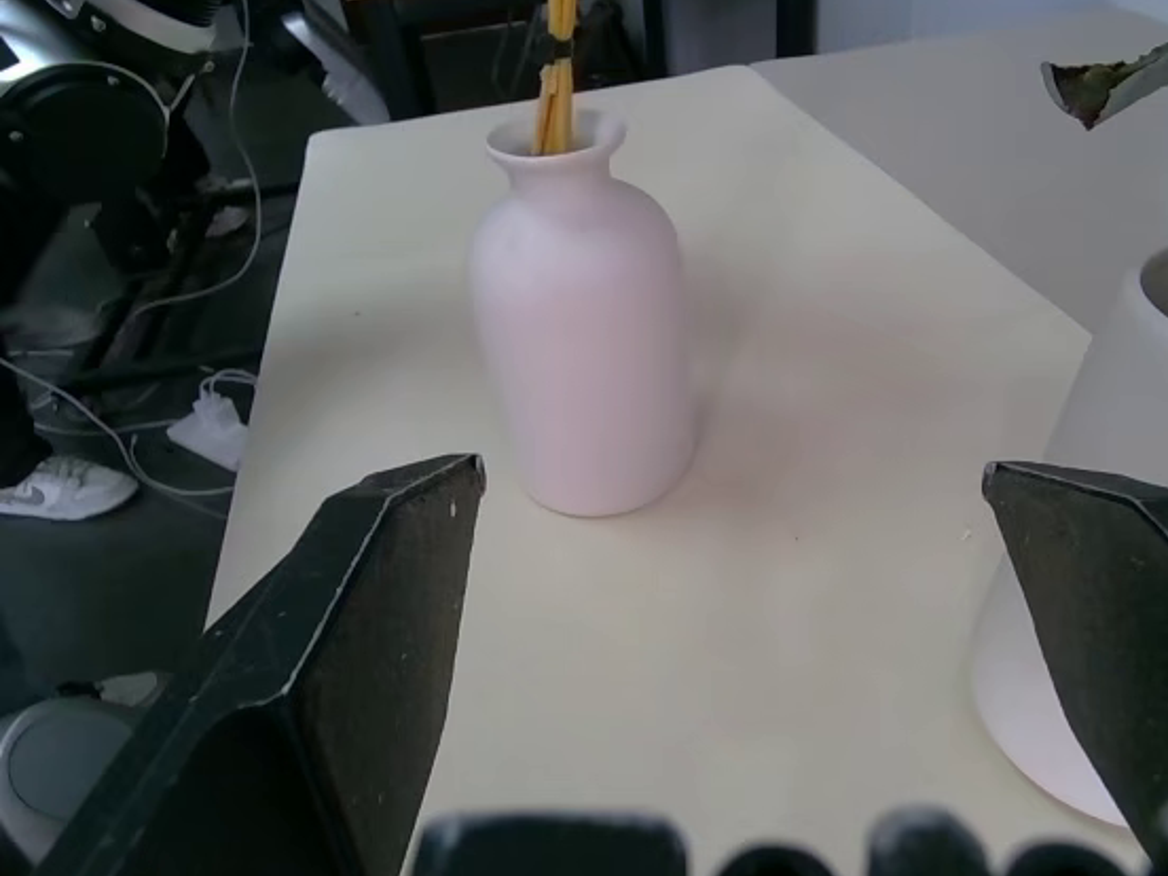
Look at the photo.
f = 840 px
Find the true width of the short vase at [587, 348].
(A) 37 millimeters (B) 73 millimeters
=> (B)
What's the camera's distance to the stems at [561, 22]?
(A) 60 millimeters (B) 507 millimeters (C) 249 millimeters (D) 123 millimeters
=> (C)
